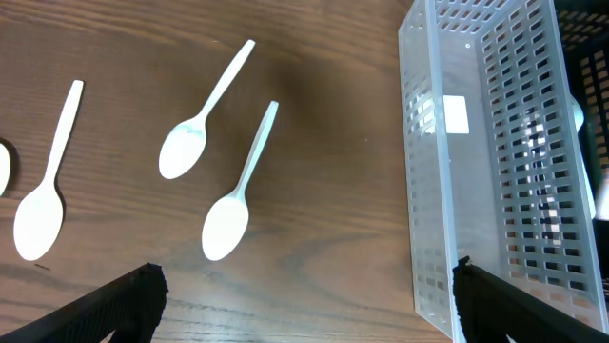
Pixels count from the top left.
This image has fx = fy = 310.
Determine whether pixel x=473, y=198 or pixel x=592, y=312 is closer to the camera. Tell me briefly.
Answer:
Pixel x=592, y=312, by the look of it.
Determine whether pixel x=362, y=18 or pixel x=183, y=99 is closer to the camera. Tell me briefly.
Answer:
Pixel x=183, y=99, by the look of it.
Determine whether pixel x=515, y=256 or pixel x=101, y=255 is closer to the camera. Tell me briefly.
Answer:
Pixel x=101, y=255, by the look of it.
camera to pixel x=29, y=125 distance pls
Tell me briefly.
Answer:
Roughly 285 mm from the viewpoint.
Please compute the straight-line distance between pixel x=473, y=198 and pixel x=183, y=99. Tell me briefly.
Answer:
They're about 327 mm apart.
